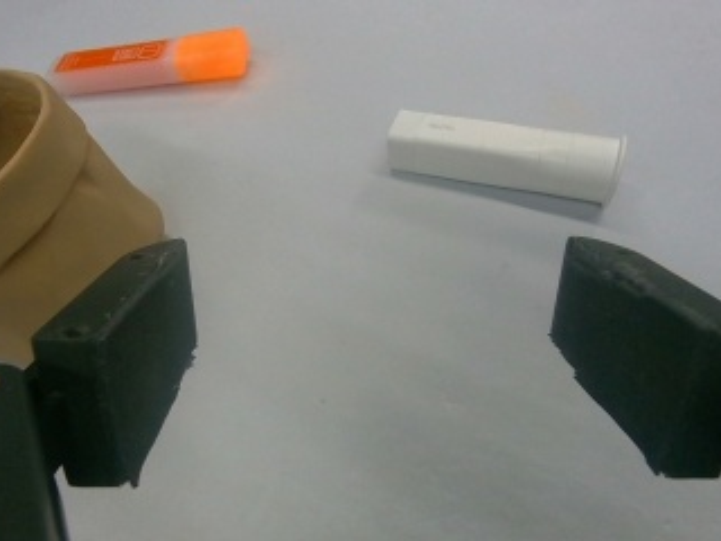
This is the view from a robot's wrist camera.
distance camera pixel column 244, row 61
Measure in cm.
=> About 26.0 cm
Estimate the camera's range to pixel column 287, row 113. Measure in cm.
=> About 24.6 cm
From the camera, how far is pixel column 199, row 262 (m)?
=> About 0.197 m
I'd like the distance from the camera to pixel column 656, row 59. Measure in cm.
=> About 24.4 cm
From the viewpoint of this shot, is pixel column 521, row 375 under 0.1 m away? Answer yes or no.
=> No
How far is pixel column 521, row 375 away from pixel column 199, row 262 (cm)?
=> About 12.8 cm
